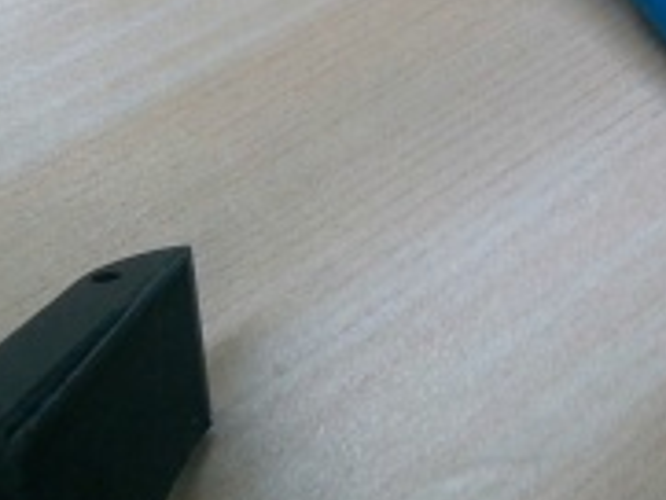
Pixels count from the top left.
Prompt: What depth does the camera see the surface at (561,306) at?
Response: 10.6 centimetres

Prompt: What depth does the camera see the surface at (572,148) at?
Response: 11.7 centimetres

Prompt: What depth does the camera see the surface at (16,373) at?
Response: 6.8 centimetres

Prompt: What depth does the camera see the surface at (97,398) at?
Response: 7.1 centimetres

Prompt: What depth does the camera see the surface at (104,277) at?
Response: 8.5 centimetres

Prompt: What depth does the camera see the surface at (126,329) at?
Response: 7.6 centimetres

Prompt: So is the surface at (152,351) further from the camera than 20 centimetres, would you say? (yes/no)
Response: No

